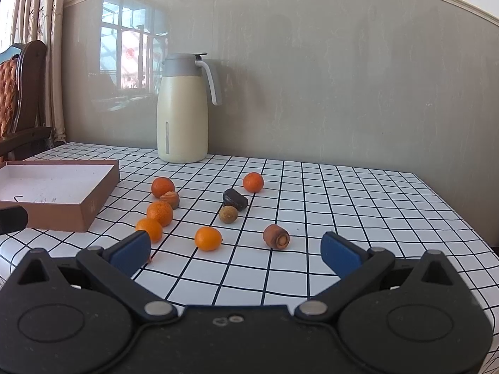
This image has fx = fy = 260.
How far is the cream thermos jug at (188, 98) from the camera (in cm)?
63.8
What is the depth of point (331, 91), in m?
0.648
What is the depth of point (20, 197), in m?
0.405
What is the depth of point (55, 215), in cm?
31.9
